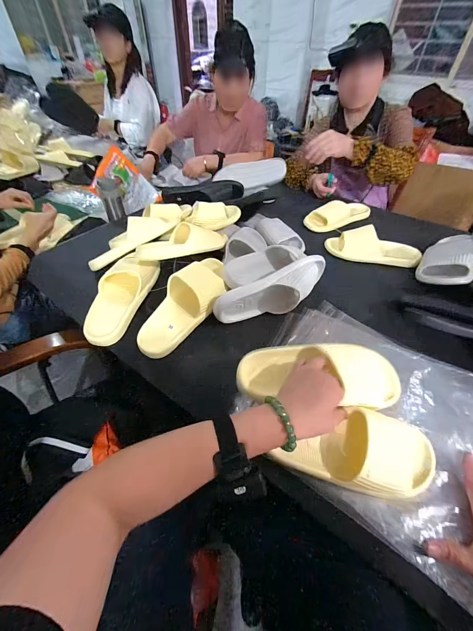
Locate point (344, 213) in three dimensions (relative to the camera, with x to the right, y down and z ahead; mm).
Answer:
(340, -321, 826)

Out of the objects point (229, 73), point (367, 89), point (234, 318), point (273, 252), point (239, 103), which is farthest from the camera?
point (239, 103)

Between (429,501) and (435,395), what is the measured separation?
0.155 m

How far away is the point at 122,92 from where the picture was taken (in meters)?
1.527

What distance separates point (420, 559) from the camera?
0.315 m

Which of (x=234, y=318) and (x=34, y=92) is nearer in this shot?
(x=234, y=318)

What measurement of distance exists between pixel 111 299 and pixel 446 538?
0.644 meters

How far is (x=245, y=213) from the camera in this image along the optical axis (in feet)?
2.768

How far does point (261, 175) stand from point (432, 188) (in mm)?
1495

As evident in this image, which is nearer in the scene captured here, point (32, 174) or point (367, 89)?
point (367, 89)

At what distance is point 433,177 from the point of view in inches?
67.84

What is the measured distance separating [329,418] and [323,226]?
674 millimetres

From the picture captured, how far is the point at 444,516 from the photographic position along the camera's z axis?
0.335 m

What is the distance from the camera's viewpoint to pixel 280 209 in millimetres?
1007

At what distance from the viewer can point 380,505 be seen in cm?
35.4

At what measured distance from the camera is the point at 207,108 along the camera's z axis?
1283mm

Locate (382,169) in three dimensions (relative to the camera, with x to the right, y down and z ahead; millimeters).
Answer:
(465, -465, 839)

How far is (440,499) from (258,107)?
141.0 centimetres

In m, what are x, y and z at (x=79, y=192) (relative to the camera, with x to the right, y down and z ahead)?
(-0.723, -0.566, 1.208)

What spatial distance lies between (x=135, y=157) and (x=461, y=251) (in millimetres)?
1575

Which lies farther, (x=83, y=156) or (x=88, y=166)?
(x=83, y=156)

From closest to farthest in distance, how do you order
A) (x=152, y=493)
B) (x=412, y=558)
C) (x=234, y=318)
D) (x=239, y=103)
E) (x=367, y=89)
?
(x=152, y=493)
(x=412, y=558)
(x=234, y=318)
(x=367, y=89)
(x=239, y=103)

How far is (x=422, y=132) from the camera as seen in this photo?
1.246 metres
